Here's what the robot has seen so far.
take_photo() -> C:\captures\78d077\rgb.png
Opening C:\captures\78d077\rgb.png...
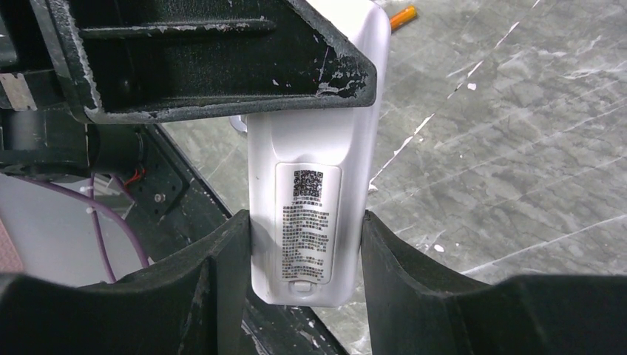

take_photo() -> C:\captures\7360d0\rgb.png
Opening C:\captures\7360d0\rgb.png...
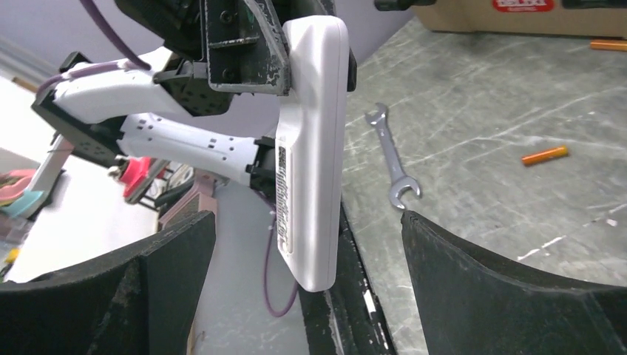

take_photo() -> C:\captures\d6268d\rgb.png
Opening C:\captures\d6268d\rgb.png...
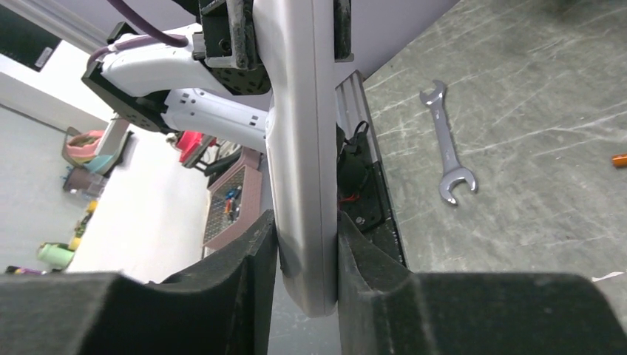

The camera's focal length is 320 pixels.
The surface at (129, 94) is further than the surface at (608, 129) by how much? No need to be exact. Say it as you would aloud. Nine centimetres
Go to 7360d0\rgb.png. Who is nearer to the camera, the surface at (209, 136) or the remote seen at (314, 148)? The remote seen at (314, 148)
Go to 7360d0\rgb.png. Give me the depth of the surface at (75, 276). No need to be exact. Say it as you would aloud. Seven centimetres
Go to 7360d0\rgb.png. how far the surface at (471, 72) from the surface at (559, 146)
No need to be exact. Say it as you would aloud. Eighteen centimetres
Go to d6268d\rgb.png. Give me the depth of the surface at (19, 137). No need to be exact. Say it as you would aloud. Two hundred forty-four centimetres
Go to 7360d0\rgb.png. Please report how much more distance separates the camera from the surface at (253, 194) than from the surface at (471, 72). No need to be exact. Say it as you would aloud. Twenty-four centimetres
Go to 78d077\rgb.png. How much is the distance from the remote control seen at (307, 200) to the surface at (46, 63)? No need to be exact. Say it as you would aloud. Nine centimetres
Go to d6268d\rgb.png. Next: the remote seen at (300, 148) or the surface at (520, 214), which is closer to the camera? The remote seen at (300, 148)
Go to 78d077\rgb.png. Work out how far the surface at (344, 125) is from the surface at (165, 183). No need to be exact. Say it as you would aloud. Thirty-five centimetres
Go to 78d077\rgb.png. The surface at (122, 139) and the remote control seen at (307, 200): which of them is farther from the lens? The surface at (122, 139)
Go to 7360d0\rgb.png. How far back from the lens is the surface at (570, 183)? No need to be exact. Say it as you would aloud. Thirty-three centimetres
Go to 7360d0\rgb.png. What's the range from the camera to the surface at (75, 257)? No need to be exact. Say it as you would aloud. Two hundred thirty centimetres
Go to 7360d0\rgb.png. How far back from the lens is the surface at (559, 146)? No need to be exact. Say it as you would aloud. Thirty-six centimetres
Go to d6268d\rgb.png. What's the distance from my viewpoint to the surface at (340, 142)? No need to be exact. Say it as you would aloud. Forty-nine centimetres
